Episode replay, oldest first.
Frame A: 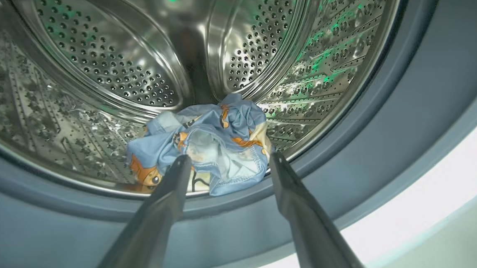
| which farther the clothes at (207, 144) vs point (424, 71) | The clothes at (207, 144) |
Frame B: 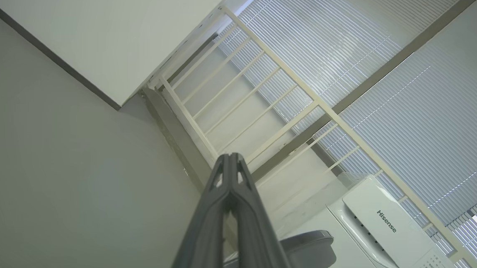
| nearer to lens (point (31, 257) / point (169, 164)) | Point (31, 257) |
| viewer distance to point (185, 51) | 1.44 m |
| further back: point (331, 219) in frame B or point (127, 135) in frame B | Point (127, 135) in frame B |
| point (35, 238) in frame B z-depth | 0.56 m |
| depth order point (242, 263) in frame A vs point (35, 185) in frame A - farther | Point (242, 263) in frame A |
